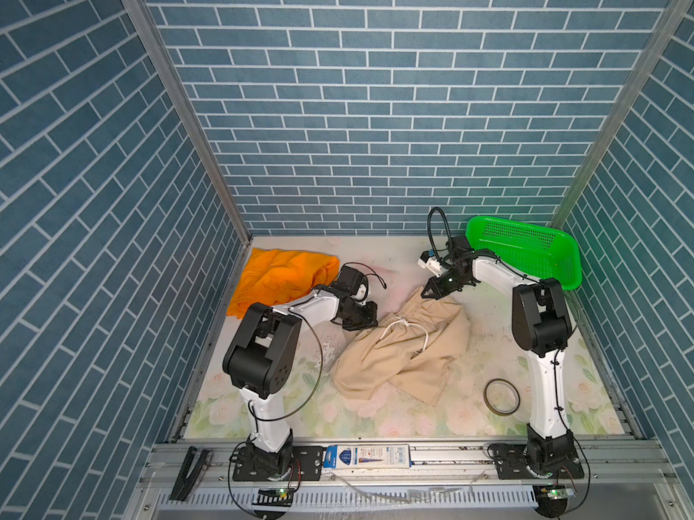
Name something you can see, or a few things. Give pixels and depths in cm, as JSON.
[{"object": "black folded tool", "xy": [184, 485], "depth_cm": 70.1}, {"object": "black tape ring", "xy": [487, 405], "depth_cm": 83.7}, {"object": "white blue paper box", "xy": [399, 456], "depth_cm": 75.2}]
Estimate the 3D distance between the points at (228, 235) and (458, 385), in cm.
94.6
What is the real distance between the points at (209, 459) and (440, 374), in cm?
60.0
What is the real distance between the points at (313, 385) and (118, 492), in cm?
44.8
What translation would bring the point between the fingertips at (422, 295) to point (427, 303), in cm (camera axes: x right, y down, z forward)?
1.3, 2.3, -1.8
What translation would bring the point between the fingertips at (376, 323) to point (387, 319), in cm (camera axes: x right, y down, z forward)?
3.2, -1.5, -0.1
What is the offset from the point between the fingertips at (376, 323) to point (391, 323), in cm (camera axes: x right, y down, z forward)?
4.3, -0.8, -2.8
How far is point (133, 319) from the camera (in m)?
0.717
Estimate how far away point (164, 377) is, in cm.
81.8
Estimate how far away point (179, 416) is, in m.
0.870
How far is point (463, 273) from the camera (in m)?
0.852
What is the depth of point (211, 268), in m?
1.047
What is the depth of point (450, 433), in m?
0.801
